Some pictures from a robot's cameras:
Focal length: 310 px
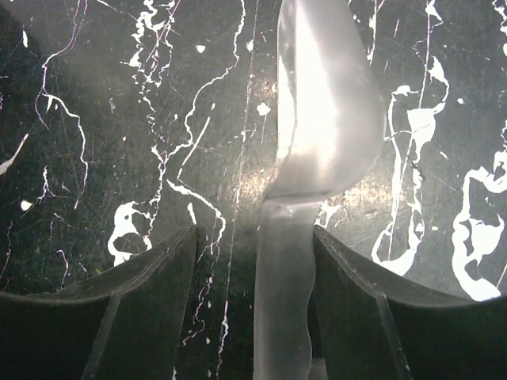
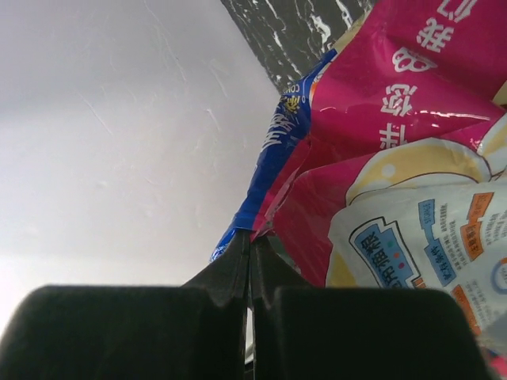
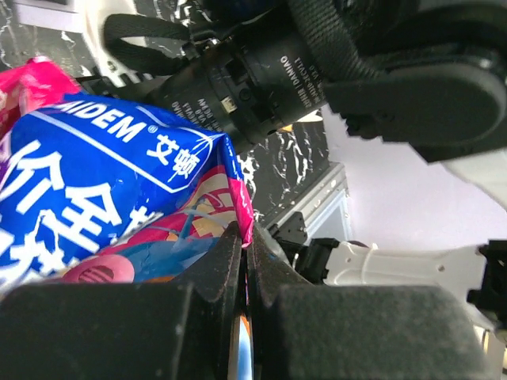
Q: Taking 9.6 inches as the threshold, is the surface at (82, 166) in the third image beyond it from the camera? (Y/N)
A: N
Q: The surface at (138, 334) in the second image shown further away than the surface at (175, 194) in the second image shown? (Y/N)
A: N
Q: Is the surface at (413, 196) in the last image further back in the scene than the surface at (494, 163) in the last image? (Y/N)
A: Y
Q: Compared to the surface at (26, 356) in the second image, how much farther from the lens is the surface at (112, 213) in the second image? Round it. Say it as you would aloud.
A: twenty-five inches
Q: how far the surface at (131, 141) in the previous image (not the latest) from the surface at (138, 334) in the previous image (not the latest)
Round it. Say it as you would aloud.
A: twenty-six inches
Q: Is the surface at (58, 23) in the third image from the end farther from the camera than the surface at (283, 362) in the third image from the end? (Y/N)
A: Y
